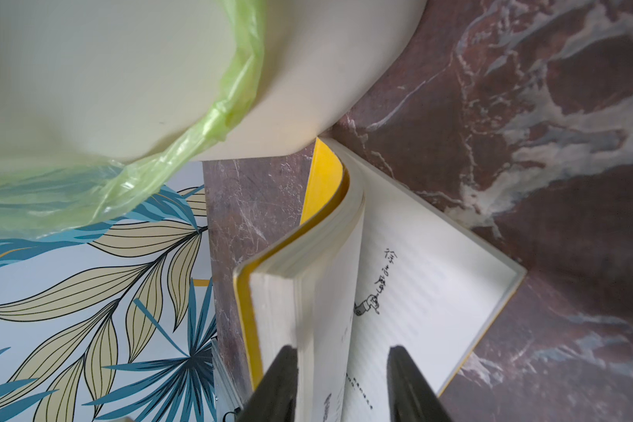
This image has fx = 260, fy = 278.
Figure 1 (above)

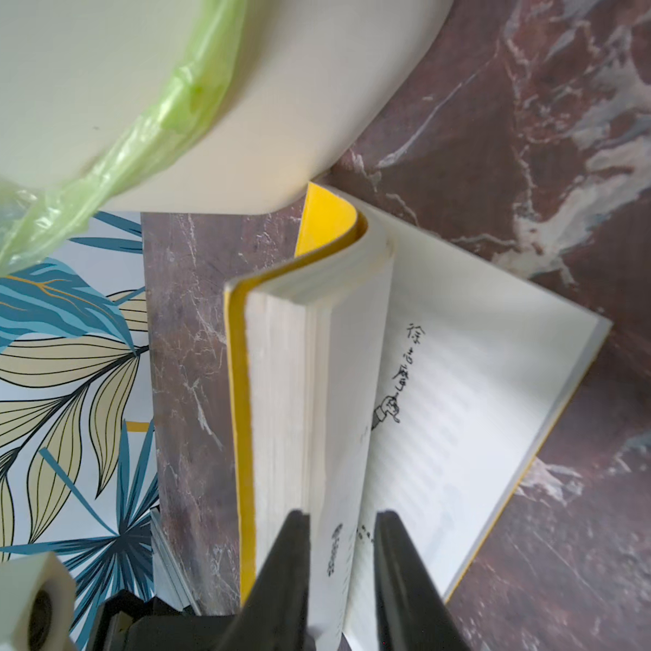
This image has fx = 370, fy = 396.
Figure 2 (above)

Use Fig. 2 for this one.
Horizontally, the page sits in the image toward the right.
